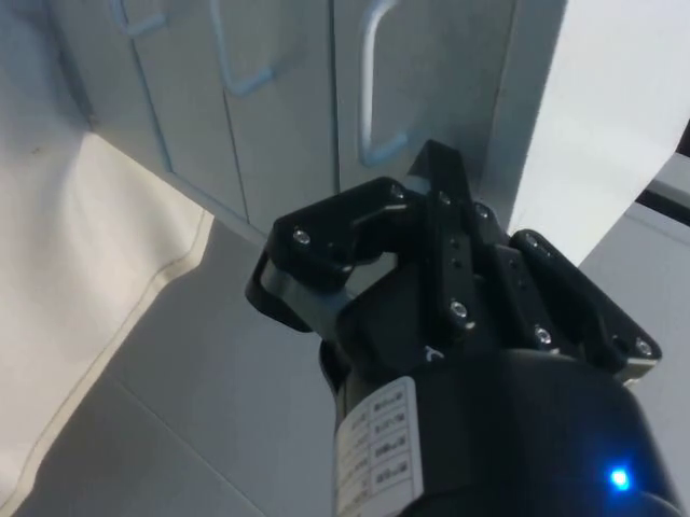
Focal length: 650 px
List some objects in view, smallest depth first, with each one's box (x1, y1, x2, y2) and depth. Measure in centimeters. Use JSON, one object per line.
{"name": "gray drawer cabinet", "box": [334, 0, 514, 188], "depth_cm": 24.0}
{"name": "gray drawer cabinet", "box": [210, 0, 336, 233], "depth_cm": 29.0}
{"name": "gray drawer cabinet", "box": [124, 0, 246, 219], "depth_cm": 34.8}
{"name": "gray drawer cabinet", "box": [47, 0, 168, 174], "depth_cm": 40.9}
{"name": "white fabric curtain", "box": [0, 0, 212, 517], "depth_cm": 53.2}

